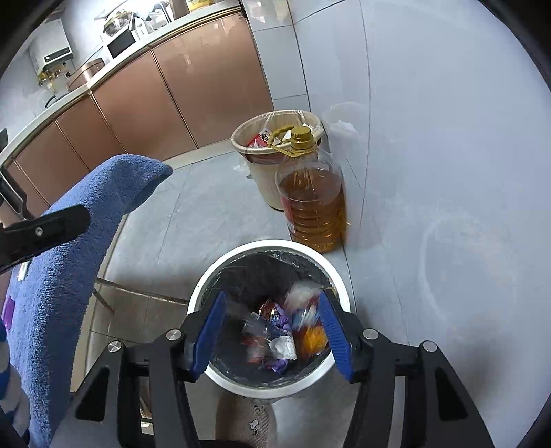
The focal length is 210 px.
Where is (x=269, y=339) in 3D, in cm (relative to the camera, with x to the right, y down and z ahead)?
(-0.5, 20.3, 39.9)

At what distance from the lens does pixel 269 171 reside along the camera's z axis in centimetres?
57.9

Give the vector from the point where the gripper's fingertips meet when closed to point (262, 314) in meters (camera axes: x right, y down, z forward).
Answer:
(-0.023, 0.129, 0.320)

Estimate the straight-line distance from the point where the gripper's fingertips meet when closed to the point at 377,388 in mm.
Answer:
88

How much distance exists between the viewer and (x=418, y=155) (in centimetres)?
13.1

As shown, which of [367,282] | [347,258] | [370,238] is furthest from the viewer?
[347,258]

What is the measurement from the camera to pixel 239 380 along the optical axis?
25.0 centimetres

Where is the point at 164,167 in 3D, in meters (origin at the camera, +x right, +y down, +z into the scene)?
(-0.228, -0.153, 0.391)

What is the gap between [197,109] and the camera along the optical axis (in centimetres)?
85.0

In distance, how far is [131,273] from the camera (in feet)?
2.51

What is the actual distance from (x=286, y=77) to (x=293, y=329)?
2.659 ft

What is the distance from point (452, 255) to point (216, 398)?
0.59m

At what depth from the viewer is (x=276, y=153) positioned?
0.51 meters

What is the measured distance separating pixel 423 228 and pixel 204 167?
1.13 metres

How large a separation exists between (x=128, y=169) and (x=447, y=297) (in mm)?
481

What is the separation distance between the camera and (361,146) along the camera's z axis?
27.7 centimetres

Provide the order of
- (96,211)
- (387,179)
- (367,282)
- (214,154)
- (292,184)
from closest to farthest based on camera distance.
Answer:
(387,179) < (96,211) < (367,282) < (292,184) < (214,154)

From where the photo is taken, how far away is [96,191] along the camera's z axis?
24.4 cm

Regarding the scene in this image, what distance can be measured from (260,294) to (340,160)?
0.35 metres

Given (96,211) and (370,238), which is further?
(370,238)

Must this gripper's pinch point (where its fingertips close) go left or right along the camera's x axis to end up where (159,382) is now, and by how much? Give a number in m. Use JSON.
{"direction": "left", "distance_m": 0.036}

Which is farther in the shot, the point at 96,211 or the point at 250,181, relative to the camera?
the point at 250,181

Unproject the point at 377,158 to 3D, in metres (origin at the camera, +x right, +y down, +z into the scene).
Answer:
(0.130, -0.100, 0.224)

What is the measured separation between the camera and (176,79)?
2.289 feet

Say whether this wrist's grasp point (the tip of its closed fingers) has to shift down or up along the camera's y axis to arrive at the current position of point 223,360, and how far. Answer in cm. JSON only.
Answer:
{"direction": "down", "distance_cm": 15.8}

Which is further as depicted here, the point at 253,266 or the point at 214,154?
the point at 214,154

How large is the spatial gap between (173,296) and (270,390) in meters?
0.55
